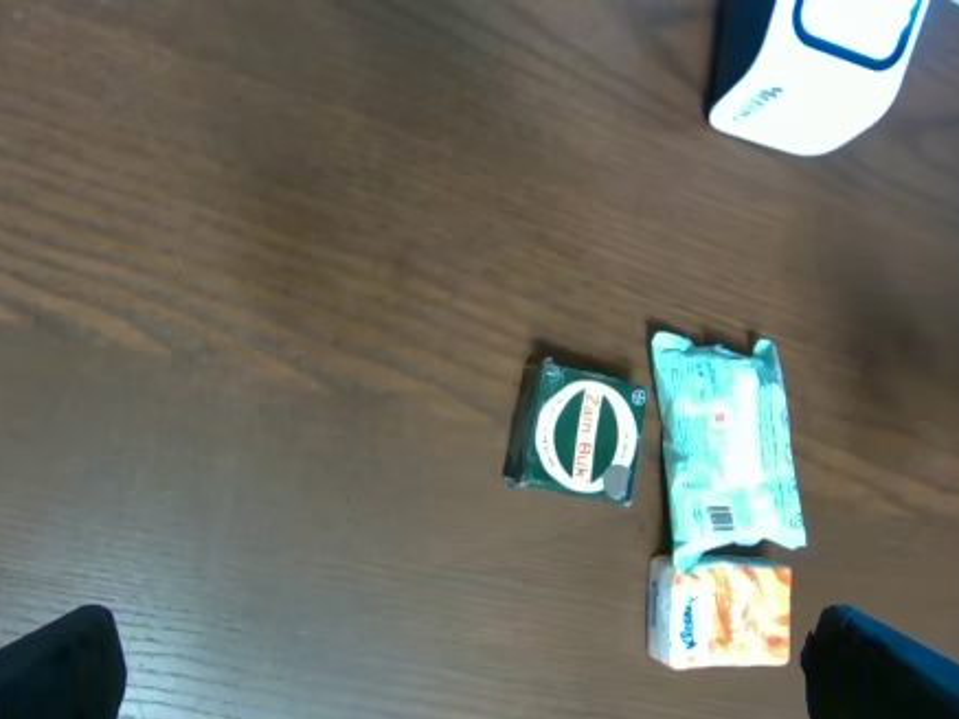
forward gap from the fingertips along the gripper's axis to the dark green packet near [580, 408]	25 centimeters
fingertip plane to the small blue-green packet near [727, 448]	25 centimeters
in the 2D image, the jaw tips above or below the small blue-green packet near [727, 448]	below
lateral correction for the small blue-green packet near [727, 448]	14 centimeters right
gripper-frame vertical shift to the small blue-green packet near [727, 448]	12 centimeters down
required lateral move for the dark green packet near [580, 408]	right
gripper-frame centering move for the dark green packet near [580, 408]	6 centimeters right, 9 centimeters down
